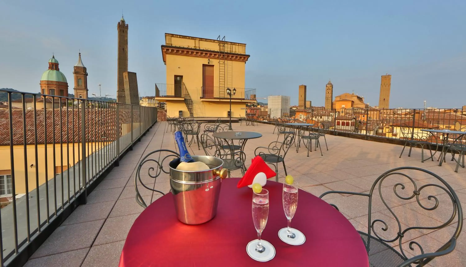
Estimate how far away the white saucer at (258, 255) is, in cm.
63.1
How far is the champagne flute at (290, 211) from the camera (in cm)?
74.5
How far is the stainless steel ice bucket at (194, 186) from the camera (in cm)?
73.8
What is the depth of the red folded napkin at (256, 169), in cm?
108.7
